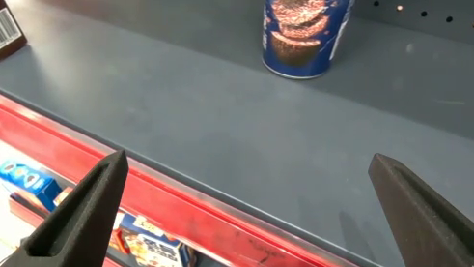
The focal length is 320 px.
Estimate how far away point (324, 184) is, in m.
0.210
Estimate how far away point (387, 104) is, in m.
0.254
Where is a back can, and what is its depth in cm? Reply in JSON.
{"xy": [305, 21], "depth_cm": 23.8}
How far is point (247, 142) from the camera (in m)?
0.230
